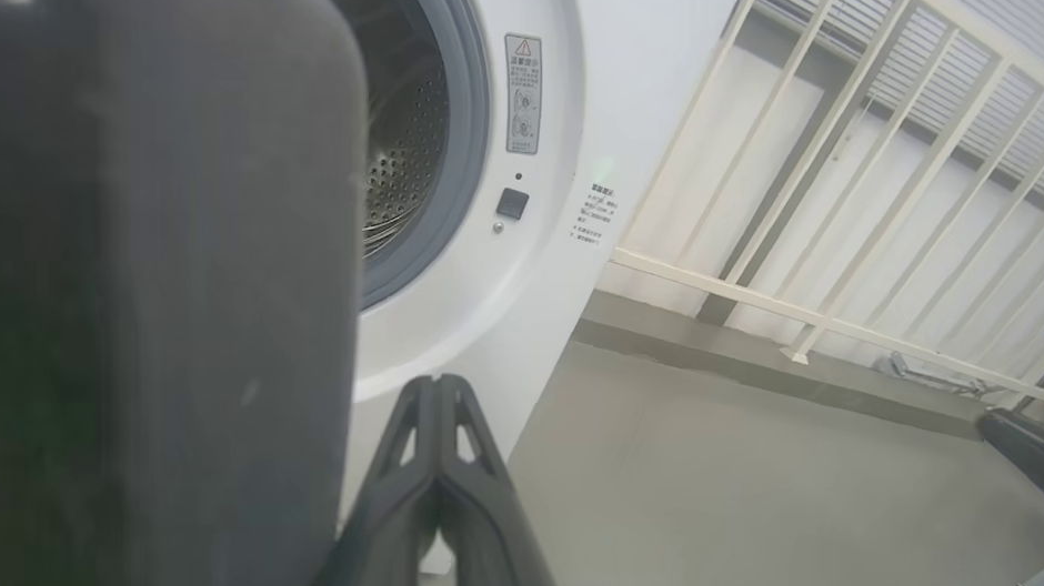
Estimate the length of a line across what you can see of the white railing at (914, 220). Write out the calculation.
Real size ≈ 87.4 cm
Edge pixels: (852, 338), (1011, 39)
Size in the image = √((1011 − 852)² + (338 − 39)²) = 339 px
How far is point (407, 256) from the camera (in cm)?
45.5
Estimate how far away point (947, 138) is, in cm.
138.5
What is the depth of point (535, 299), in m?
0.474
